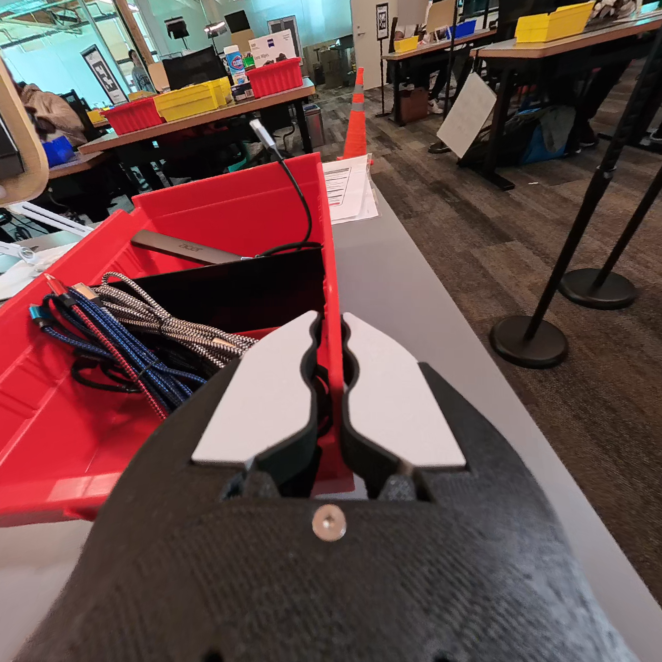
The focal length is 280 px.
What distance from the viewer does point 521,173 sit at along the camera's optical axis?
6.617 feet

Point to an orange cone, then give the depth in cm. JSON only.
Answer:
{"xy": [356, 118], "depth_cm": 254.1}

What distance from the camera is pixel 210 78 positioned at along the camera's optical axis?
1994 mm

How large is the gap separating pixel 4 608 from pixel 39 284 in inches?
7.52

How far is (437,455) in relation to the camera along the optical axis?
0.067 meters

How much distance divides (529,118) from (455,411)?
2.686 metres

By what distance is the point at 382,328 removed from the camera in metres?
0.245

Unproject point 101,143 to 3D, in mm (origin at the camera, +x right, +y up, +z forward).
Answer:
(-1137, 929, 1374)

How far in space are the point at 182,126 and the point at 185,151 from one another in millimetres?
262

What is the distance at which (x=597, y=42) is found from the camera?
1312 millimetres

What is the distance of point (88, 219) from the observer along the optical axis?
1.957m

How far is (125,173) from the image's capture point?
1.780m

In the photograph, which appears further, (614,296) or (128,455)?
(614,296)

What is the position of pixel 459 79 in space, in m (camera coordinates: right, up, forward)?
(1.515, 2.979, 3.285)

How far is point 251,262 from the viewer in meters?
0.208

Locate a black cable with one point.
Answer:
(309,218)

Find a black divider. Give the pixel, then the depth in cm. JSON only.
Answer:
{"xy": [232, 290], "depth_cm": 22.3}

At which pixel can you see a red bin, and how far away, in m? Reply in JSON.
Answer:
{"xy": [232, 207], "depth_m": 0.309}

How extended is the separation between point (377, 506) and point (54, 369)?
0.244 m

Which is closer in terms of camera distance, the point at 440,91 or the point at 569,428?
the point at 569,428

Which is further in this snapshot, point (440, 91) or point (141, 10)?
point (141, 10)
